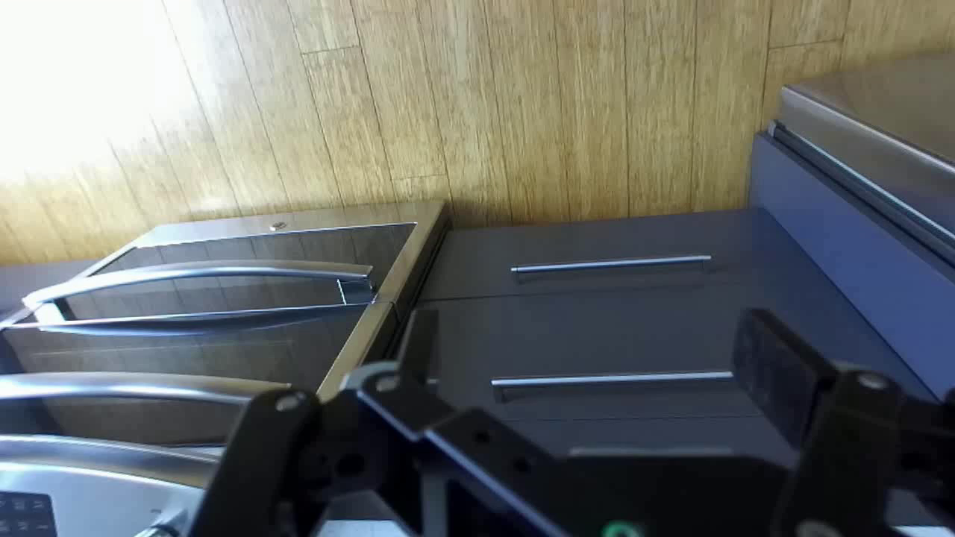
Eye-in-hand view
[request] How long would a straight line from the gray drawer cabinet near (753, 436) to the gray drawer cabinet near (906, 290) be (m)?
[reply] 0.291 m
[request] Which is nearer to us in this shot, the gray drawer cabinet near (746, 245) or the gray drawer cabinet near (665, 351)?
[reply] the gray drawer cabinet near (665, 351)
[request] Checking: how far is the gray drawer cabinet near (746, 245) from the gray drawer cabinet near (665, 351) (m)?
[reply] 0.367 m
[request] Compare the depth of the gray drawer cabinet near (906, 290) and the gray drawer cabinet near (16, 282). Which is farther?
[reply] the gray drawer cabinet near (16, 282)
